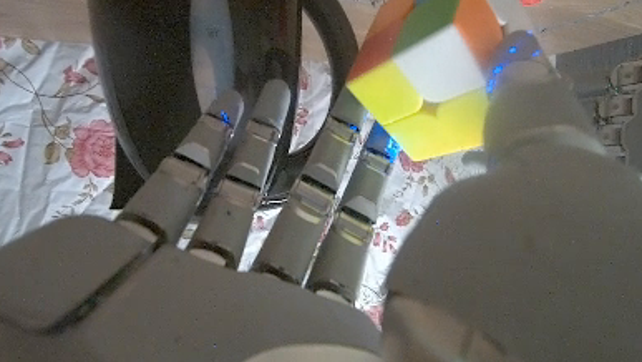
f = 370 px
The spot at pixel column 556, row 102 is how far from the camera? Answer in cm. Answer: 8.7cm.
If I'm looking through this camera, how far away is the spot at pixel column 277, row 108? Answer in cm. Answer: 15.5cm.
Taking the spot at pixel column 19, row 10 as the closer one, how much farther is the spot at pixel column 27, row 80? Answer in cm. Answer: 9.4cm.
